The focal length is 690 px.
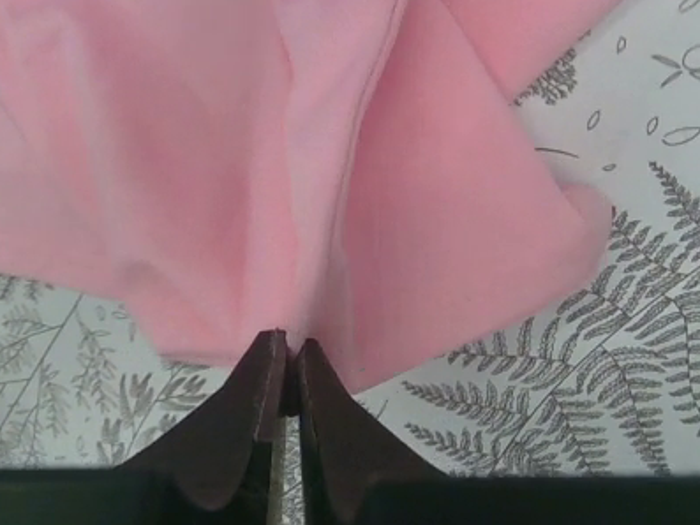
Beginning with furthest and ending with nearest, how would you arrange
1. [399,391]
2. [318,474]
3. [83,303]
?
[83,303], [399,391], [318,474]

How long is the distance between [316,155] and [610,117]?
8.4 cm

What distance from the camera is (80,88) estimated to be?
21.9cm

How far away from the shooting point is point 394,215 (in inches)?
8.37

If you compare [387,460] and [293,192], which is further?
[293,192]

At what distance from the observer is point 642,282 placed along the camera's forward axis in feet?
0.710

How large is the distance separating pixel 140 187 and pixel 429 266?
0.095 meters

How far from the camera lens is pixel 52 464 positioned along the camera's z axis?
0.327 meters

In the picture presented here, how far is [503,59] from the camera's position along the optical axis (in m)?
0.199

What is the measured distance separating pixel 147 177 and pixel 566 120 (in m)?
0.129

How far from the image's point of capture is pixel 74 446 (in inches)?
12.53

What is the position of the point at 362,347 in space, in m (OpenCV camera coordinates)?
(0.004, 0.028, 0.226)

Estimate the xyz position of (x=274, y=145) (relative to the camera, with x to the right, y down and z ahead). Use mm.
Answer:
(-23, -35, 207)

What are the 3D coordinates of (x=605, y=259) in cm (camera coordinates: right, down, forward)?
(7.8, -0.1, 21.7)

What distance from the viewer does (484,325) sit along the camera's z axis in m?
0.218

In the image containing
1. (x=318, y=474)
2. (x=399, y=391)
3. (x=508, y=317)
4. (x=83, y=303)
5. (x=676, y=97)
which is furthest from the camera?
(x=83, y=303)

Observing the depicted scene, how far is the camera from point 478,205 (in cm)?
20.9

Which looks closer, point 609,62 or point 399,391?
point 609,62

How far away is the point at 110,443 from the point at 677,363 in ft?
0.772

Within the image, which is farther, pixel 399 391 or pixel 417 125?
pixel 399 391

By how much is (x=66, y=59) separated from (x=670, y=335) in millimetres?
211

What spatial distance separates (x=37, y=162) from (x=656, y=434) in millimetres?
235

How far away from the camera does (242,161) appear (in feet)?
0.702
